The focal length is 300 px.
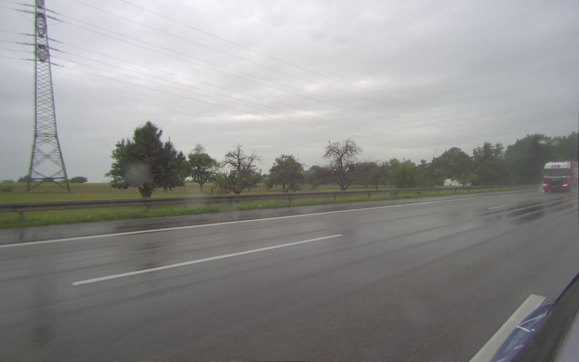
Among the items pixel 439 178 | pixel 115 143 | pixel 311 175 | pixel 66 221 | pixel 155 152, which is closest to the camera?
pixel 66 221

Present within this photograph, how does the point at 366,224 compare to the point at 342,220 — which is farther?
the point at 342,220

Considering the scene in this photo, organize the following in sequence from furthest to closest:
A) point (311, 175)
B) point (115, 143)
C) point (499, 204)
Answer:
point (311, 175), point (115, 143), point (499, 204)

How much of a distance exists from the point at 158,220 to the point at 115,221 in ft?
6.03

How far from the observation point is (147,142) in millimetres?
28603

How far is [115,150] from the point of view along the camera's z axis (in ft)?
88.2

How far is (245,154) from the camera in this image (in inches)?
1383

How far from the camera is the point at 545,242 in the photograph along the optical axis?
700 cm

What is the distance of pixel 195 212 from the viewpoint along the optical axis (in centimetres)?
1333

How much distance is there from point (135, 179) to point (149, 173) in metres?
1.38

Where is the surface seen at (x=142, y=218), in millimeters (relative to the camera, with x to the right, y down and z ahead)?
(-5516, 1533, 11522)

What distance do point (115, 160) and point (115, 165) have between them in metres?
0.89

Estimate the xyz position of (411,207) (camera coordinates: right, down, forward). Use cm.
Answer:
(653, 151, 1550)

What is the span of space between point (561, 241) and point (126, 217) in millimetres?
13281

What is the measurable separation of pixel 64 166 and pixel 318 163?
46.4m

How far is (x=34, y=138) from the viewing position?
174 ft

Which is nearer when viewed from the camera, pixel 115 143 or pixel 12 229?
pixel 12 229

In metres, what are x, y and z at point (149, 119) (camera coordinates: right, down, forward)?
(-13.19, -5.38, 29.01)

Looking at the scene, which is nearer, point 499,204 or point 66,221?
point 66,221

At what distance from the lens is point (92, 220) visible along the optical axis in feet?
35.7

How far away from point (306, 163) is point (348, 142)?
9133mm

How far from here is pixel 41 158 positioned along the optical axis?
2097 inches

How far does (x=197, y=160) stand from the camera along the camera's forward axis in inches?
2230
